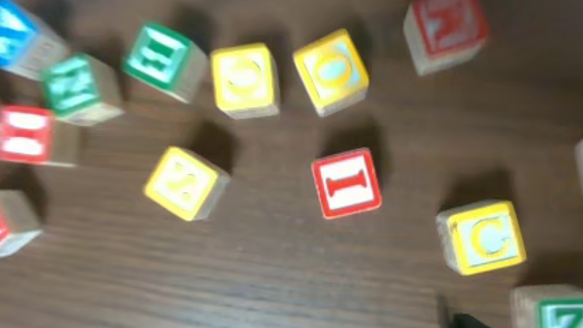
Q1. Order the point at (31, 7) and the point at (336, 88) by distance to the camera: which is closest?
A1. the point at (336, 88)

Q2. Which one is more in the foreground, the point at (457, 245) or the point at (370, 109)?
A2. the point at (457, 245)

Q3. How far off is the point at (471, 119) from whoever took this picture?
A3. approximately 25.4cm

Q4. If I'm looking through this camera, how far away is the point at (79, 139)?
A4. approximately 27.6cm

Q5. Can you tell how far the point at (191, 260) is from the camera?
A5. approximately 26.7cm

